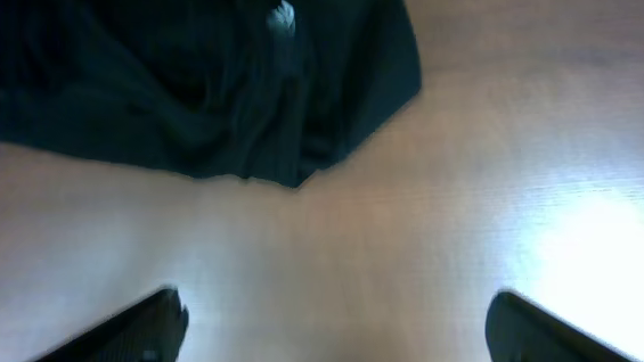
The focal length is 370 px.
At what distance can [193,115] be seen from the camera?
25.5cm

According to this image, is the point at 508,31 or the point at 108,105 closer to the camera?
the point at 508,31

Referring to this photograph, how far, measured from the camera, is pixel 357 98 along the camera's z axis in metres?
0.237

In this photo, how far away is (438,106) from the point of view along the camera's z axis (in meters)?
0.240

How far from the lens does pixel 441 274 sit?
0.277 metres

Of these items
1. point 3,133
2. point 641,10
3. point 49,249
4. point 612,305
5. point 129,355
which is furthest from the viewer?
point 49,249

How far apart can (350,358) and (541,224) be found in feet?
0.620

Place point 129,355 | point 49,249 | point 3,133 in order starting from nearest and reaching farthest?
point 129,355
point 3,133
point 49,249

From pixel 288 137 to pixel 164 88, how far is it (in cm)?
8.9

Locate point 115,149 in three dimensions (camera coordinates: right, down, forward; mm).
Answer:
(-160, -25, 292)

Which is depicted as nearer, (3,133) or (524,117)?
(524,117)

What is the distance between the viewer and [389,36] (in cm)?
22.4

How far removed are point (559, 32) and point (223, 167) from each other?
233mm

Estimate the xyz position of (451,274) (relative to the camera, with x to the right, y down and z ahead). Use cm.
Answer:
(9.8, 7.0, 27.5)

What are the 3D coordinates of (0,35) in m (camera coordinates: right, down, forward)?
(-0.232, -0.105, 0.271)

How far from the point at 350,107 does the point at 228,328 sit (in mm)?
229

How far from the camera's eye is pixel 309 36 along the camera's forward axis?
229 mm

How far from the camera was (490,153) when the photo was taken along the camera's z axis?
242 mm

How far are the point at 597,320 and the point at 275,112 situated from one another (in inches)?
10.83

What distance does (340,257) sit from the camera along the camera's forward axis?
0.290 meters

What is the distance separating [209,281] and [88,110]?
6.51 inches

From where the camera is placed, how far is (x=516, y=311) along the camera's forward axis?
0.259ft
